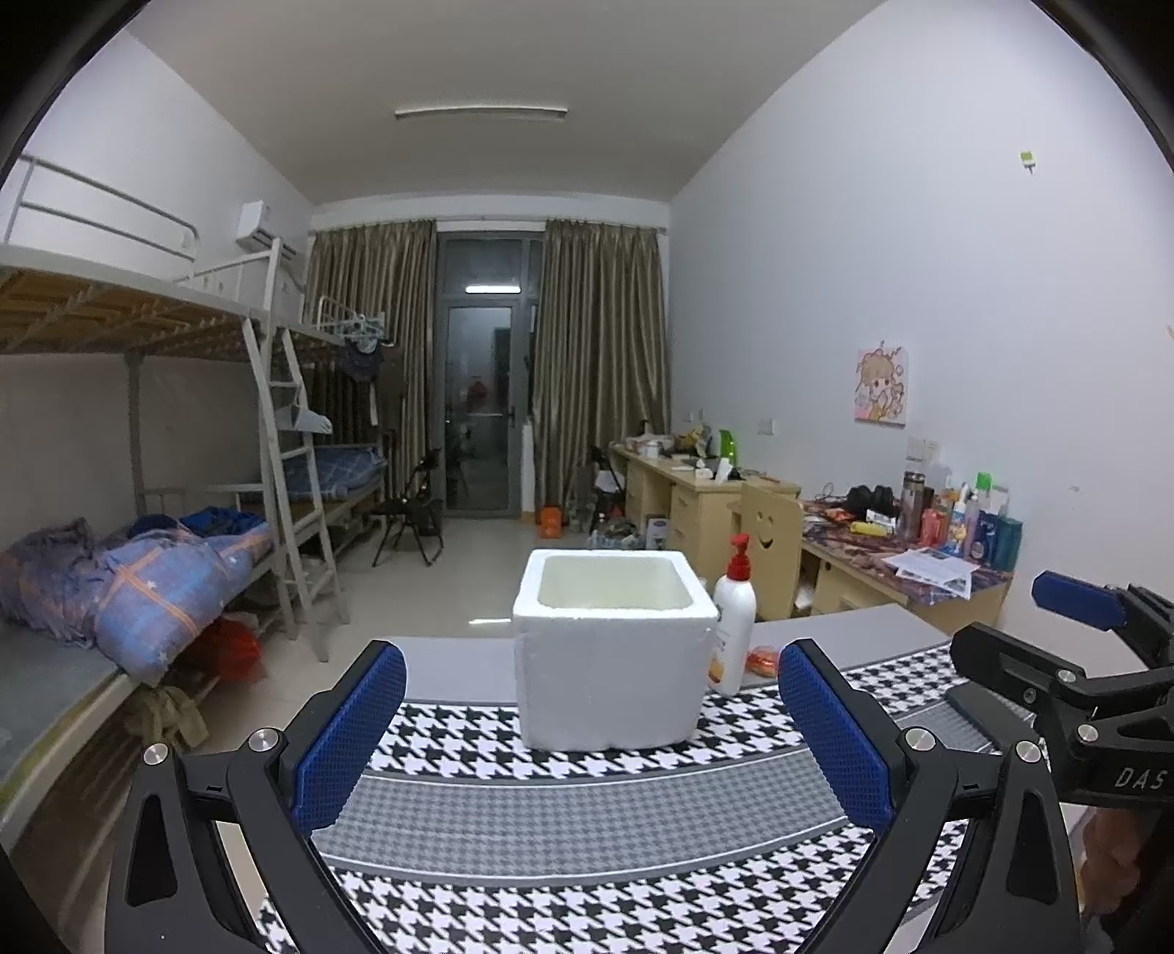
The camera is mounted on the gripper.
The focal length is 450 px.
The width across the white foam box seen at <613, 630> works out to 170 millimeters.
